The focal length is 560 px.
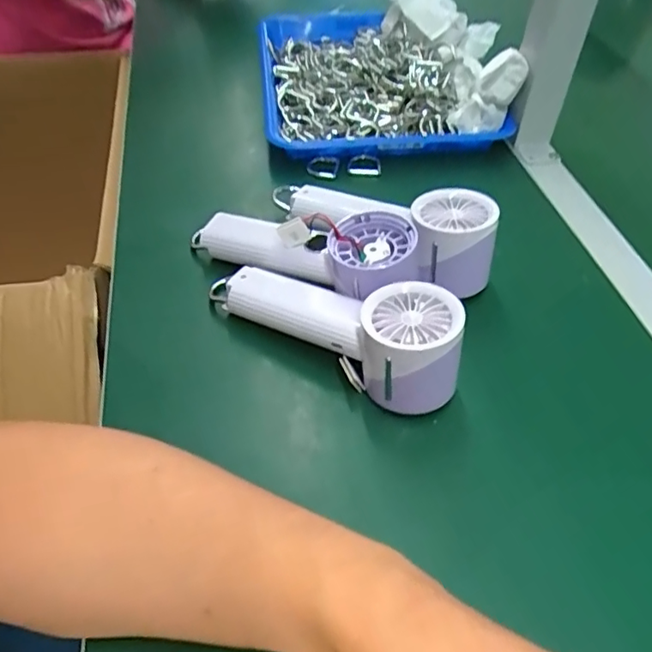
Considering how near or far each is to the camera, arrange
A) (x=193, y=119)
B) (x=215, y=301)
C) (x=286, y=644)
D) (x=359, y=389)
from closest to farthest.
(x=286, y=644) → (x=359, y=389) → (x=215, y=301) → (x=193, y=119)

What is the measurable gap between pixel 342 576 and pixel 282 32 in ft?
2.15

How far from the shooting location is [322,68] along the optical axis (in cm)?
63.0

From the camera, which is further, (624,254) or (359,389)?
(624,254)

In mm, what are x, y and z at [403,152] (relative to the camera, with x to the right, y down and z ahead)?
(77, -173, 562)

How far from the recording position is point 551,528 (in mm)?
339

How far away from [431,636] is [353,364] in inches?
7.46

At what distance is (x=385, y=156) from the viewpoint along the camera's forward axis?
0.56 m

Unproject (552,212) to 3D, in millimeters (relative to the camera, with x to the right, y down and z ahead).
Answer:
(211, -106, 526)

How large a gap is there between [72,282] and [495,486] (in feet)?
1.20

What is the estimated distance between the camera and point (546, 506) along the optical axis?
0.34 meters

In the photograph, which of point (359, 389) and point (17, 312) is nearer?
point (359, 389)

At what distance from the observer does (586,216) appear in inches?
20.03

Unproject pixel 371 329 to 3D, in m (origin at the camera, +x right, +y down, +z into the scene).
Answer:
(0.027, 0.002, 0.341)

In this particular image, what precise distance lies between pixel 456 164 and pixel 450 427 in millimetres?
307

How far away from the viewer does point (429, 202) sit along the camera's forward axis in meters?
0.43

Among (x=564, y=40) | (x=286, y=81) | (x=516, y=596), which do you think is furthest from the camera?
(x=286, y=81)

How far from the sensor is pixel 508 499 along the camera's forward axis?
0.35 m

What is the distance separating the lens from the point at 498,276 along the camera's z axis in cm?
45.4

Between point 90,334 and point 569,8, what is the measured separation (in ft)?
1.60

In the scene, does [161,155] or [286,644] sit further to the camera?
[161,155]

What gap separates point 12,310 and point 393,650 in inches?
15.31

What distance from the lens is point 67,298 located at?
0.45 m
